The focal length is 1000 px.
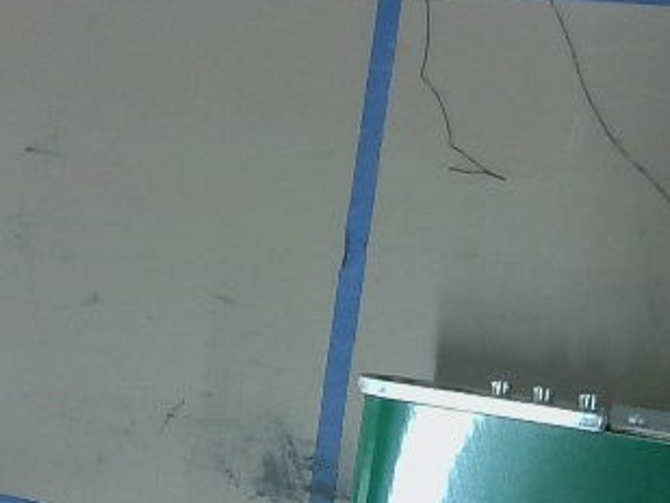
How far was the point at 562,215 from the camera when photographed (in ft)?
1.26

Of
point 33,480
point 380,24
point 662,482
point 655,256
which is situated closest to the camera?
point 662,482

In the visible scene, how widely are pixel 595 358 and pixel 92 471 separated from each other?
21.8 centimetres

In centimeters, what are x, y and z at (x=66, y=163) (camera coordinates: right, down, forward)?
(-11.6, -3.8, 45.2)

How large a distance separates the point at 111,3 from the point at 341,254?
0.15m

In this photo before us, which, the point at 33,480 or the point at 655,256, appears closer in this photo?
the point at 655,256

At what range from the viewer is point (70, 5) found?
45.8cm

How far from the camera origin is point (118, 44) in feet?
1.47

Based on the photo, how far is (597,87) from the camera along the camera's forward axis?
385 millimetres

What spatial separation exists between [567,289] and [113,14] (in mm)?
230

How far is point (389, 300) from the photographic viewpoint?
40.3 centimetres

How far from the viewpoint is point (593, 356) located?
1.236 feet

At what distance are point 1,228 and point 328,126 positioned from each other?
15.6cm

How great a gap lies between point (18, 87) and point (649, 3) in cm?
27.3

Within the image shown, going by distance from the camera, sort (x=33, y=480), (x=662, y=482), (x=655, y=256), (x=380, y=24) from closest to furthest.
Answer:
(x=662, y=482) → (x=655, y=256) → (x=380, y=24) → (x=33, y=480)

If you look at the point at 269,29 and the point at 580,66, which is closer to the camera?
the point at 580,66

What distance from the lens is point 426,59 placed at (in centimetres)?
40.7

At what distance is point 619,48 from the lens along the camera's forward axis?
1.260 feet

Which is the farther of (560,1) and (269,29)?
(269,29)

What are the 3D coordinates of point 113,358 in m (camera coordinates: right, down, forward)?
(-0.094, 0.046, 0.437)

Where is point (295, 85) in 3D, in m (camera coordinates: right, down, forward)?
(-0.016, -0.069, 0.423)

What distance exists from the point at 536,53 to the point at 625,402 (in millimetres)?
141

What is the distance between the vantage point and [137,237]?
17.28 inches
